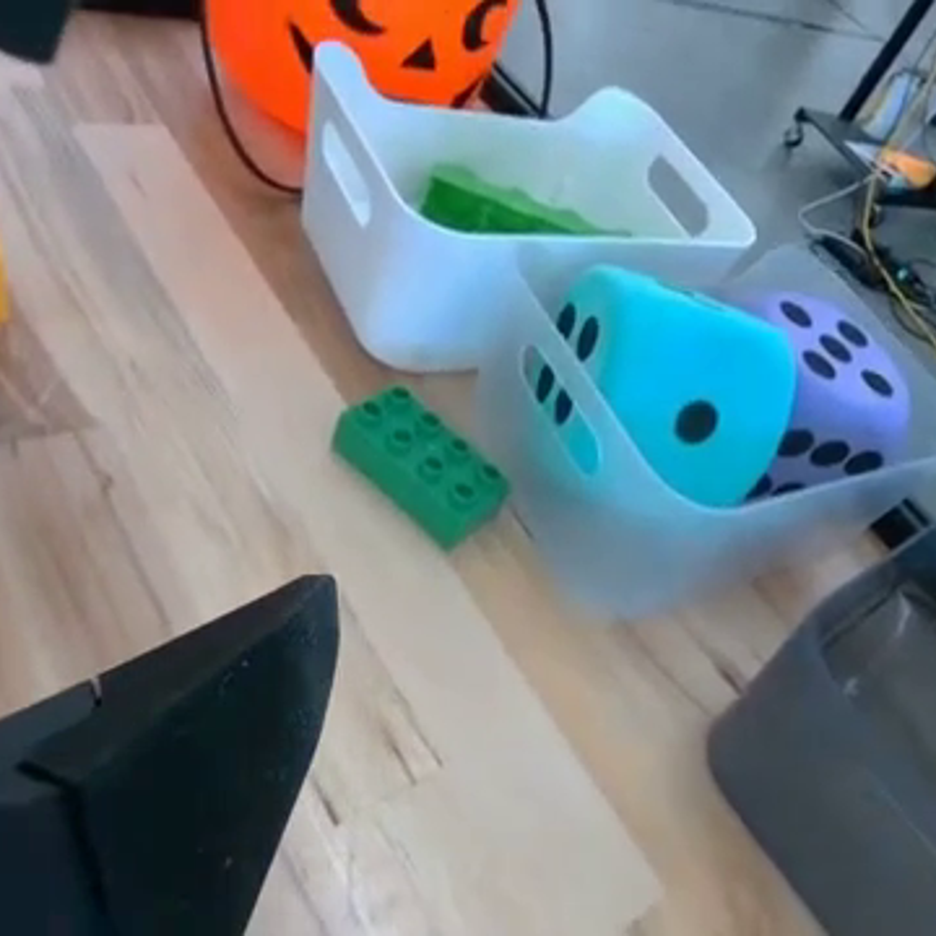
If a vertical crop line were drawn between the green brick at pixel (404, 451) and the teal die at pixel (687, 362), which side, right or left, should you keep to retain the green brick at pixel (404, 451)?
left
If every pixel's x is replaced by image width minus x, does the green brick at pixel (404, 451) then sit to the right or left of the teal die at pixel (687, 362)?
right
